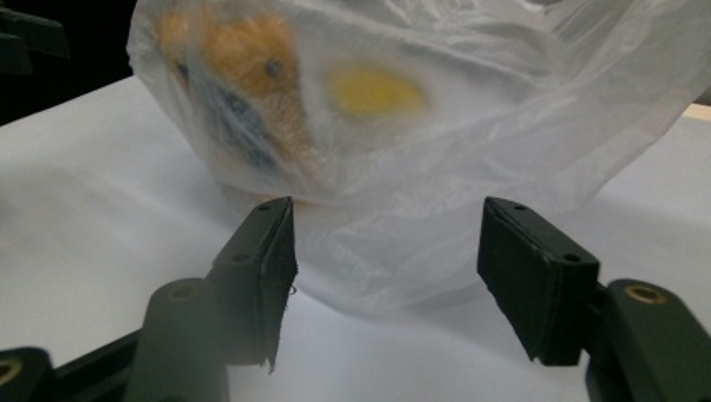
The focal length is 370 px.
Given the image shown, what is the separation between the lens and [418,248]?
23.2 centimetres

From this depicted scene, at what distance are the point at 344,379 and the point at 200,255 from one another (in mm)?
142

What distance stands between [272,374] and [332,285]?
0.061m

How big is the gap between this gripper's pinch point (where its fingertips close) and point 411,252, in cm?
12.5

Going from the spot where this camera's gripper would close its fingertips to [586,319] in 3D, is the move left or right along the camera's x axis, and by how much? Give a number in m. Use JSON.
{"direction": "right", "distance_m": 0.035}

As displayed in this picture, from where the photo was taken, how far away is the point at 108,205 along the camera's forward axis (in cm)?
32.5

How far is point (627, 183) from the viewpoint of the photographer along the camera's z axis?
268 millimetres

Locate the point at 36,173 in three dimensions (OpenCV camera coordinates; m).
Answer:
(-0.335, -0.029, 0.380)

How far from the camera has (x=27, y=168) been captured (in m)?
0.390

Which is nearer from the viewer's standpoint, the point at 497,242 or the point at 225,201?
the point at 497,242

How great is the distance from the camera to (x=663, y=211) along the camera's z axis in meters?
0.246

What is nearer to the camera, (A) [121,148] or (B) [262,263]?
(B) [262,263]

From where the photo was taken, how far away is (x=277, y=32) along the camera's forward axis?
0.204 metres

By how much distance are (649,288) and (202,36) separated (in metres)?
0.232

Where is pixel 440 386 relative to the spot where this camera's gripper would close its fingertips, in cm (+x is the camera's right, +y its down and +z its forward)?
(3.4, 8.7, 7.1)

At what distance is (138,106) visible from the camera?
0.469 meters

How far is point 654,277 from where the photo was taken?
21.2cm

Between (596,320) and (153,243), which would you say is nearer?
(596,320)

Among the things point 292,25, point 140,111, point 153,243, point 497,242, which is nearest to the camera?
point 497,242

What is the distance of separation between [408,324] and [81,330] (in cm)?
20.6

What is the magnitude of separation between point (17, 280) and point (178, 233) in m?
0.118

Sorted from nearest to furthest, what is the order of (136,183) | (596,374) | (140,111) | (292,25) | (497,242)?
(596,374)
(497,242)
(292,25)
(136,183)
(140,111)

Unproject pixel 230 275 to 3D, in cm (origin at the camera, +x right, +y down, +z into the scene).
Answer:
(-2.4, 1.4, 7.0)

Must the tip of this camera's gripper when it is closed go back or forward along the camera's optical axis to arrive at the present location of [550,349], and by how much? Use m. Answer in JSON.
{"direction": "back", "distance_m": 0.041}

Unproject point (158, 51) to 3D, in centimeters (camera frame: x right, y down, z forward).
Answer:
(-13.3, -10.2, 24.6)

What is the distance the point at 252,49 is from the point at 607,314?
0.205 meters

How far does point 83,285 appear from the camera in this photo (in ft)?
0.847
